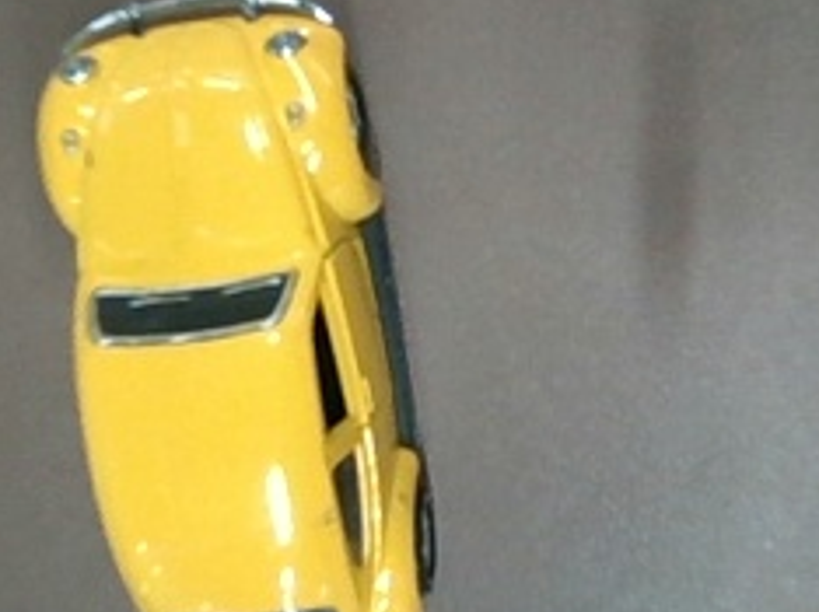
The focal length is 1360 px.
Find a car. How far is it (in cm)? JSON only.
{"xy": [236, 361], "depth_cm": 18.6}
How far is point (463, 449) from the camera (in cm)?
22.4
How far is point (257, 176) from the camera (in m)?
0.189
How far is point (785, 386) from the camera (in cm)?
21.5
